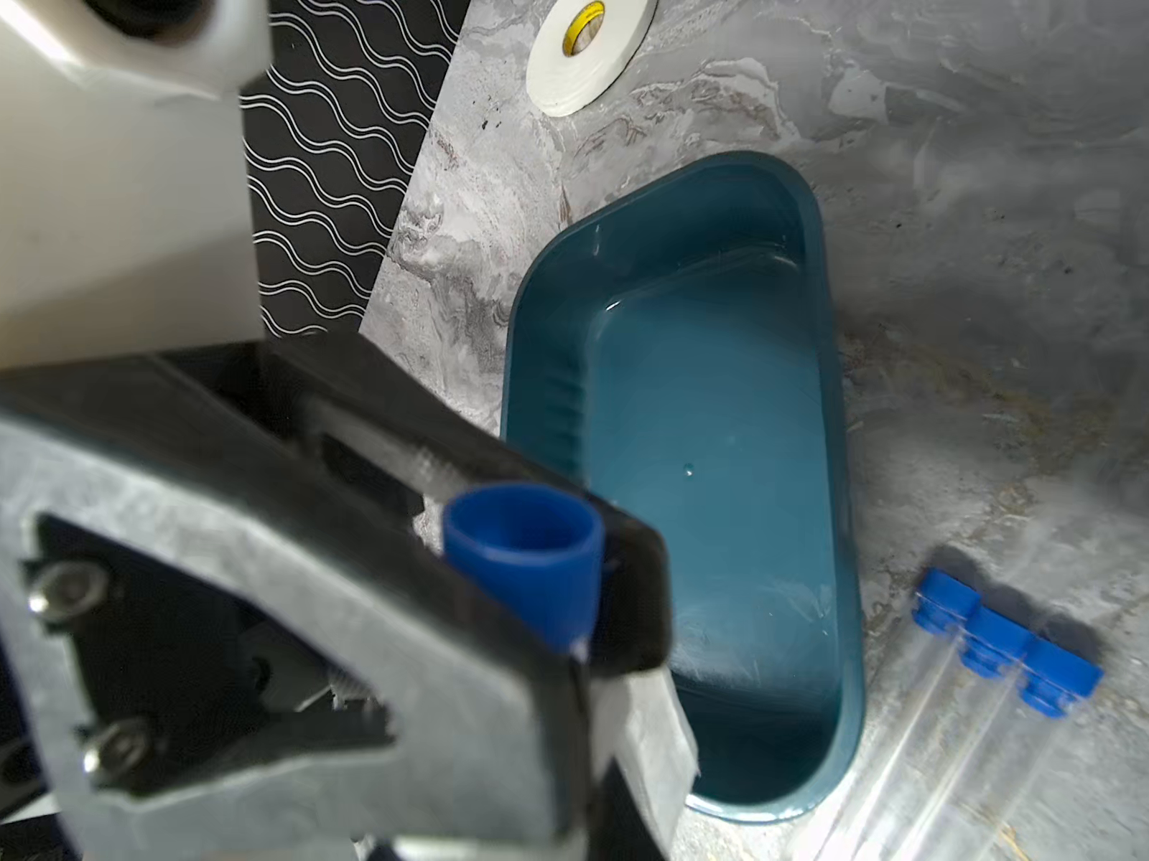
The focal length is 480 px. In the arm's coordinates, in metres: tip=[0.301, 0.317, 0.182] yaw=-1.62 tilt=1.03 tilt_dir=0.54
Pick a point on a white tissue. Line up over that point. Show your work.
White tissue: pixel (647, 726)
Going straight down, the gripper lands at: (788, 645)
Gap right in the image ~ 0.033 m (measured parallel to the ground, though from here the point appears left of the landing spot)
Gap up in the image ~ 0.002 m
Image right, in the arm's axes = (cos(yaw), sin(yaw)) = (cos(-1.62), sin(-1.62)) = (-0.049, -0.999)
Image up, in the arm's axes = (-sin(yaw), cos(yaw)) = (0.999, -0.049)
Move = gap right * image right + gap up * image up = 0.033 * (-0.049, -0.999) + 0.002 * (0.999, -0.049) = (0.000, -0.033) m
New position = tip + move = (0.301, 0.317) + (0.000, -0.033) = (0.301, 0.284) m
Length of the move = sqrt(0.000**2 + (-0.033)**2) = 0.033 m
Already lined up (within 0.02 m)? 0.033 >= 0.02, so no
